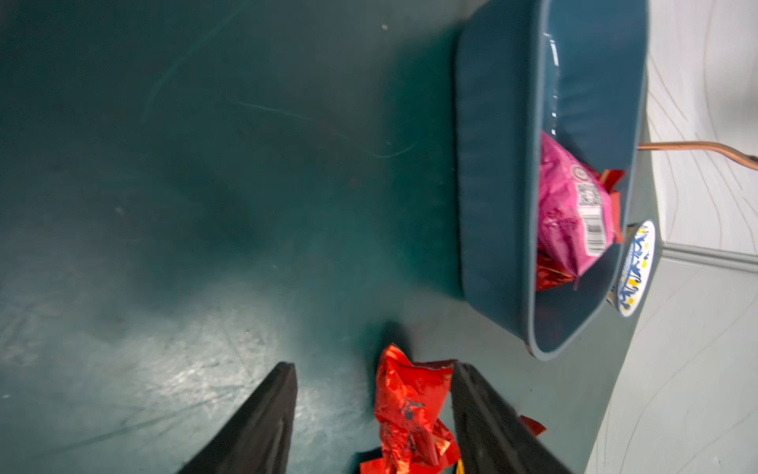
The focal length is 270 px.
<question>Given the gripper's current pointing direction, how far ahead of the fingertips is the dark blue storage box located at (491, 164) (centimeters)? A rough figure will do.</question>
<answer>Looks like 10 centimeters.</answer>
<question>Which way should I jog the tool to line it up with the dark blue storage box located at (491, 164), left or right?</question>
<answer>I'm going with right.</answer>
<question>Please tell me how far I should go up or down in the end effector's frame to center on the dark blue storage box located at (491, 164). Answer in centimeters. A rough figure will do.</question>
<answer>It's 5 centimeters up in the gripper's frame.</answer>
